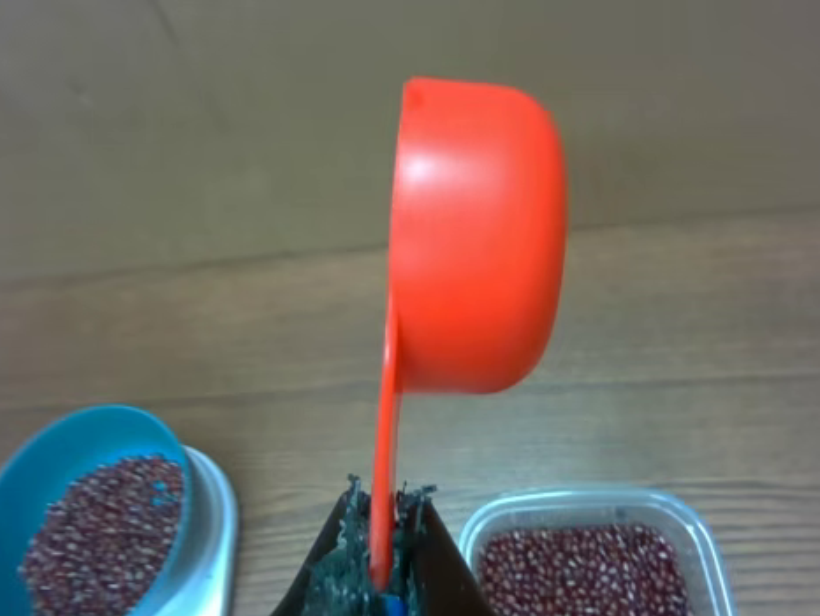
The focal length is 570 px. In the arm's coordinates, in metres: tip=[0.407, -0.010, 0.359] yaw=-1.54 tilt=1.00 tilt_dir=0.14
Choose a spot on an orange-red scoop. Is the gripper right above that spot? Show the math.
Orange-red scoop: at (477, 245)
Going straight down, the gripper lands: below the image
Gap right in the image: about 0.017 m
Gap up in the image: about 0.037 m
Image right, in the arm's axes = (cos(yaw), sin(yaw)) = (cos(-1.54), sin(-1.54)) = (0.031, -1.000)
Image up, in the arm's axes = (-sin(yaw), cos(yaw)) = (1.000, 0.031)
Move = gap right * image right + gap up * image up = 0.017 * (0.031, -1.000) + 0.037 * (1.000, 0.031) = (0.038, -0.016) m
Target = tip + move = (0.407, -0.010) + (0.038, -0.016) = (0.445, -0.026) m
Distance to move = sqrt(0.038^2 + (-0.016)^2) = 0.041 m
Lined up (within 0.02 m)? 0.041 >= 0.02, so no
